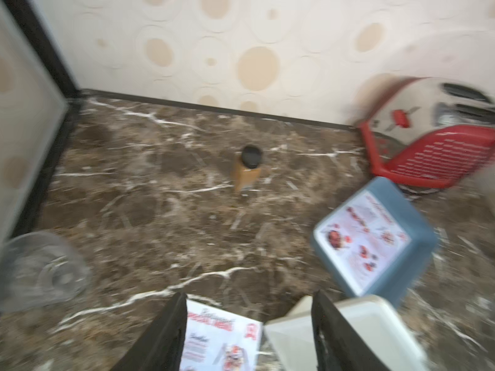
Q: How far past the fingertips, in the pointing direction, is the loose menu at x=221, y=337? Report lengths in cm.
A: 13.1 cm
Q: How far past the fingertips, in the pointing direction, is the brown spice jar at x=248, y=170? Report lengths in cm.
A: 28.4 cm
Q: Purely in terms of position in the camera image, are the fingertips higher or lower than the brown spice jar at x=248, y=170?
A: lower
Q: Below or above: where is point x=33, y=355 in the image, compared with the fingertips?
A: below
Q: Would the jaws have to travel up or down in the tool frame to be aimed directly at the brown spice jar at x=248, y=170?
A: down
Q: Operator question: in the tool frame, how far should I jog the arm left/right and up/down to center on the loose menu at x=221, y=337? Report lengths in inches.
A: left by 1.7 in, then down by 10.4 in
